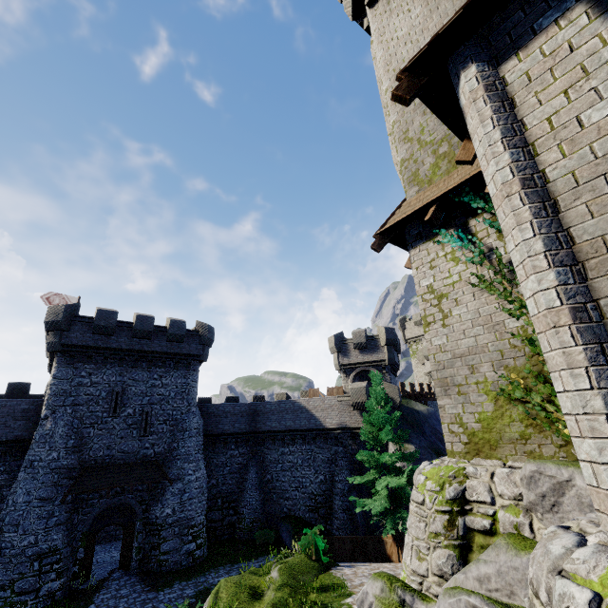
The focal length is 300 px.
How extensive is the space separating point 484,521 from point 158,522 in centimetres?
2336

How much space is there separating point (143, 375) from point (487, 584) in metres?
24.5

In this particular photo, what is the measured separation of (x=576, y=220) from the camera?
299 centimetres

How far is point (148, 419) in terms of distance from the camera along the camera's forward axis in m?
22.7

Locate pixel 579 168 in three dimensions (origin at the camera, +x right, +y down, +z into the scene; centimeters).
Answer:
(276, -136, 304)

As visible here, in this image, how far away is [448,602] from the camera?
4.05 metres

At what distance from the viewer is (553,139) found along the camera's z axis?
328 cm

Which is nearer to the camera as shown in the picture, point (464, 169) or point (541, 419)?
point (541, 419)

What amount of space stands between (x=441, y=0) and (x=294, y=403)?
26.3 metres

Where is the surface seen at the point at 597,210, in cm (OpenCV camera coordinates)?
(278, -89, 288)

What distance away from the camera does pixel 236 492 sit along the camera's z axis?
2638 centimetres

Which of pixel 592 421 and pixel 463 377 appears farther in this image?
pixel 463 377

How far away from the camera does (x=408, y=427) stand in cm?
2531

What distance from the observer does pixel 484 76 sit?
3.88 m

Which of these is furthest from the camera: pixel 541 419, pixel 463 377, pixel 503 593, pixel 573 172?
pixel 463 377

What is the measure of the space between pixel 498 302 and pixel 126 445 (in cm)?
2466

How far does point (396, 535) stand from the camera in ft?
54.6

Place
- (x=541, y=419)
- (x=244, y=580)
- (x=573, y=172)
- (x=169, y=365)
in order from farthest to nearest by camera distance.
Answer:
(x=169, y=365)
(x=244, y=580)
(x=541, y=419)
(x=573, y=172)

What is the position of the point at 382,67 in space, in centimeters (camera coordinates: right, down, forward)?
(267, -805, 1037)

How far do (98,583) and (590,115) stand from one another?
94.8ft

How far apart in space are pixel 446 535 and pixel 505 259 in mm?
5286

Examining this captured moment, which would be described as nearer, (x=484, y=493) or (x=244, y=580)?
(x=484, y=493)

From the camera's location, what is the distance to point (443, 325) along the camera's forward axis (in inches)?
276
